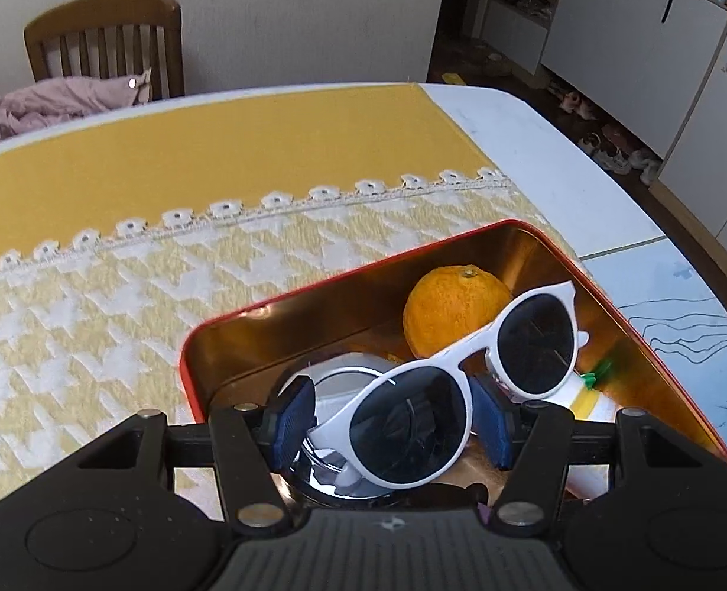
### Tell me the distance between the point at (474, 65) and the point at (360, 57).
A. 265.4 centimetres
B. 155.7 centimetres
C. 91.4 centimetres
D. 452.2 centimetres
B

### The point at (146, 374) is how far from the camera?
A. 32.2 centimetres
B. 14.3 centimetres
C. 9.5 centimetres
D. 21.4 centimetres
D

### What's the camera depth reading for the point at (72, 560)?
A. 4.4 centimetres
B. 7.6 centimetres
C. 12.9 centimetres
A

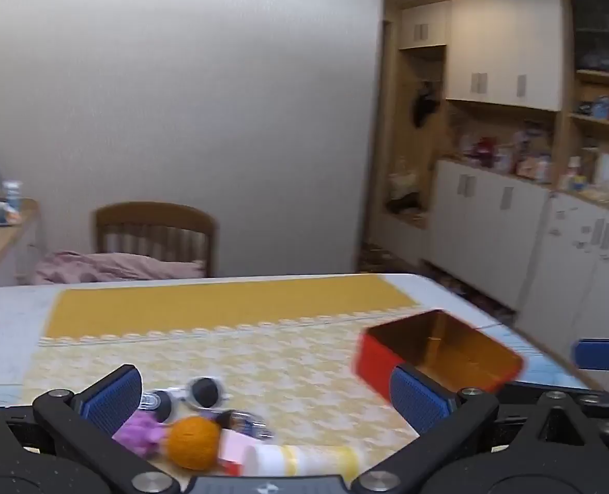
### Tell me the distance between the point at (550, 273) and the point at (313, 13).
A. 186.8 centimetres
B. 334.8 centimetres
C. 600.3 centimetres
A

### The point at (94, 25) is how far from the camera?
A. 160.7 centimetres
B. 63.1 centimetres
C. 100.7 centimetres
C

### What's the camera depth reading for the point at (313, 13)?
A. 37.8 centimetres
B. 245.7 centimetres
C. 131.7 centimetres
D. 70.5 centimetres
C

